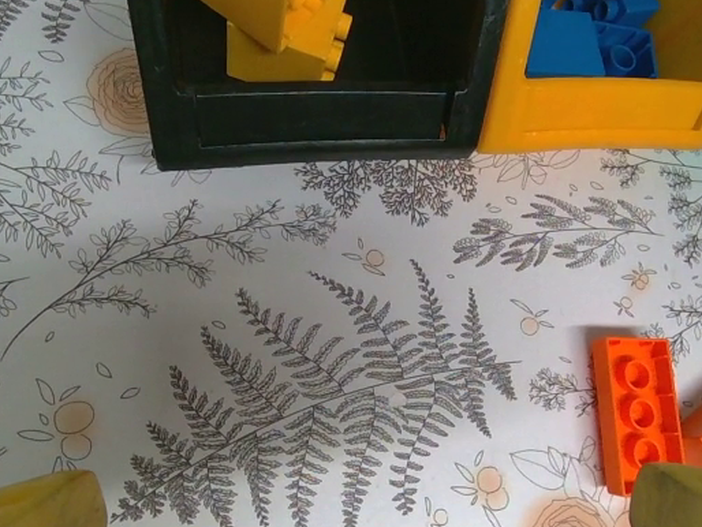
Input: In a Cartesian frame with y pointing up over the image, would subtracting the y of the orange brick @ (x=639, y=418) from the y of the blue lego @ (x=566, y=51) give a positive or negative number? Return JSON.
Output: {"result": "positive"}
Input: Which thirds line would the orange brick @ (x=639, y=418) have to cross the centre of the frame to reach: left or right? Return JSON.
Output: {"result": "left"}
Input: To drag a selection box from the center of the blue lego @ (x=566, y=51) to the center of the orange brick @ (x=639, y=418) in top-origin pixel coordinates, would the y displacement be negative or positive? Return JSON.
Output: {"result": "positive"}
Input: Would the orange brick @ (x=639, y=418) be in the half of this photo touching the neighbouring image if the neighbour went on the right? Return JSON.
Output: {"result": "yes"}
